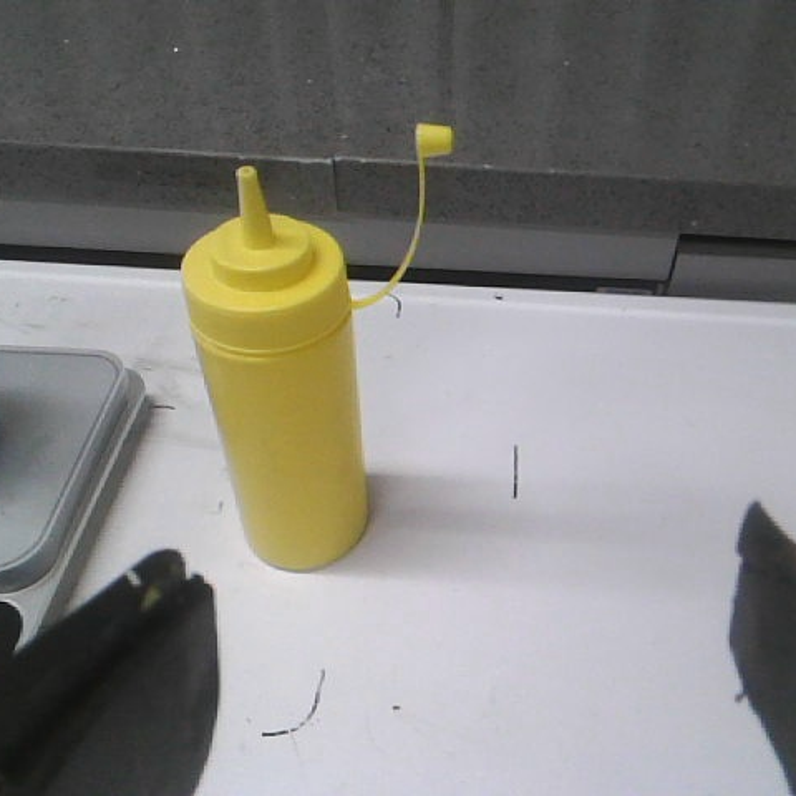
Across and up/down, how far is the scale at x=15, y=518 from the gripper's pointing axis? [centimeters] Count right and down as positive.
(-20, 12)
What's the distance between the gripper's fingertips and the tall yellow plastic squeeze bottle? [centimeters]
20
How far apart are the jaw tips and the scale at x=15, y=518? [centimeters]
33
